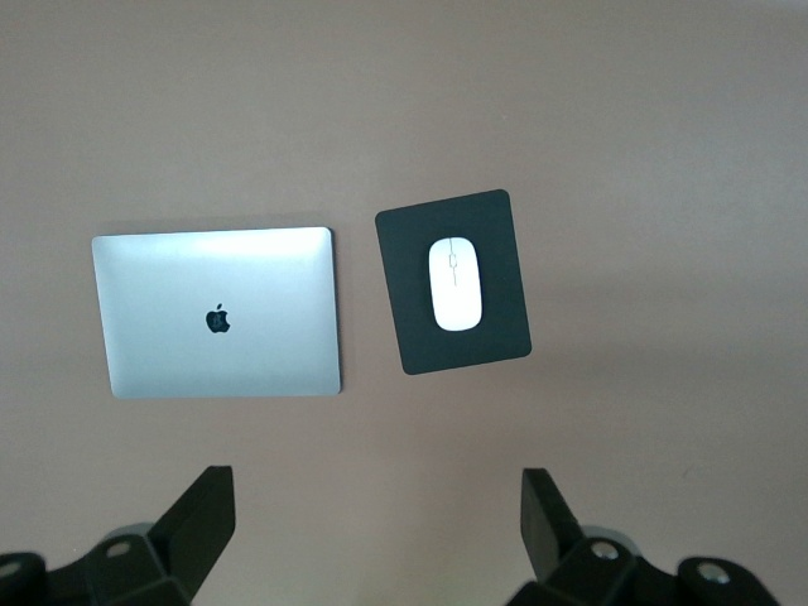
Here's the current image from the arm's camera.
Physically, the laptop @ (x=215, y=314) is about 12.0 in in length.
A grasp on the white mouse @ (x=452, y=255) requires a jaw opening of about 2.2 in.
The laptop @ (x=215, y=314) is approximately 8.3 in in width.
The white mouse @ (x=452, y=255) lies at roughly 22.7 in from the camera.
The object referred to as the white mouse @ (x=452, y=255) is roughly 4.4 in long.
